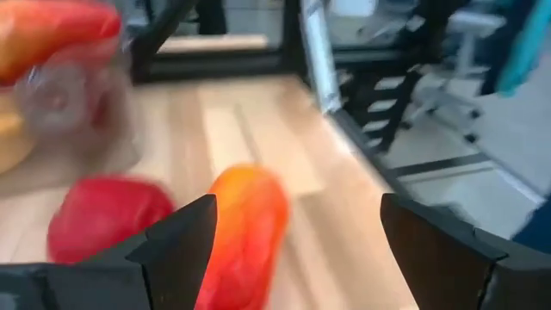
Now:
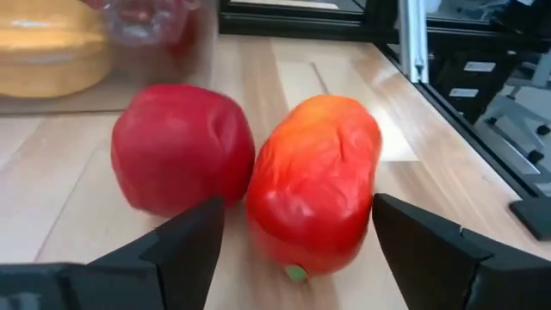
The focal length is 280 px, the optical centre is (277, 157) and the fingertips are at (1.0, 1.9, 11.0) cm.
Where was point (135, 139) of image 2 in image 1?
[69, 238]
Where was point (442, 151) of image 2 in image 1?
[343, 179]
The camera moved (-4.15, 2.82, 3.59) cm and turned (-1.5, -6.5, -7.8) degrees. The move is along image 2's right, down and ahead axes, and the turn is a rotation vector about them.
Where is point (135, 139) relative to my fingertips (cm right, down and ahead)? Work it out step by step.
Match in image 1: (69, 238)
Lens distortion: small
With the camera's turn undone = (69, 238) rotated by (1.5, 6.5, 7.8) degrees = (108, 200)
Parallax in y = 200 − 139 = 61 px
Pixels from centre = 200 − 157 = 43 px
Depth = (focal length × move down − pixels from centre × move ahead) / parallax = (280 × 2.82 − 43 × 3.59) / 61 = (789.6 − 154.37) / 61 = 635.23 / 61 = 10.4 cm
Right of the camera = (x − centre x) × depth / focal length = (135 − 277) × 10.4 / 280 = -5.3 cm
Down from the camera = (y − centre y) × depth / focal length = (139 − 157) × 10.4 / 280 = -0.7 cm
From the fingertips = (right, down, depth) − fingertips = (-5.3, -0.7, 10.4) − (1.0, 1.9, 11.0) = (-6.3, -2.6, -0.6) cm
Is that point where the fingertips would close? no
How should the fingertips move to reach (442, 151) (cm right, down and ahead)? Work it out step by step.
Match in image 1: (343, 179)
Lens distortion: small
With the camera's turn undone = (343, 179) rotated by (1.5, 6.5, 7.8) degrees = (374, 183)
Parallax in x = 374 − 442 = -68 px
Pixels from centre = 374 − 277 = 97 px
Depth = (focal length × move right − pixels from centre × move ahead) / parallax = (280 × (-4.15) − 97 × 3.59) / (-68) = (-1162 − 348.23) / (-68) = -1510.23 / (-68) = 22.2 cm
Right of the camera = (x − centre x) × depth / focal length = (442 − 277) × 22.2 / 280 = 13.1 cm
Down from the camera = (y − centre y) × depth / focal length = (151 − 157) × 22.2 / 280 = -0.5 cm
From the fingertips = (right, down, depth) − fingertips = (13.1, -0.5, 22.2) − (1.0, 1.9, 11.0) = (12.1, -2.4, 11.2) cm
Is that point where the fingertips would close? no
